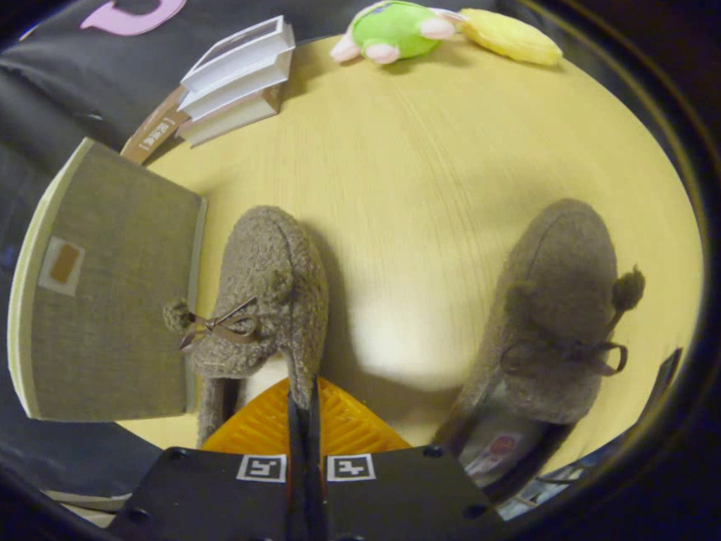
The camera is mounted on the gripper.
Query: What is the true 3D distance from point (x=311, y=113) to the stacked books located at (x=237, y=79) (centimetres)? Number only.
Result: 11.1
Query: What is the true 3D distance from point (x=451, y=96) to the table located at (x=435, y=179) (centimetres)? Number only.
Result: 13.8
Query: What is the true 3D distance from point (x=337, y=191) to point (x=315, y=73) (centimetres)? Number only.
Result: 26.6
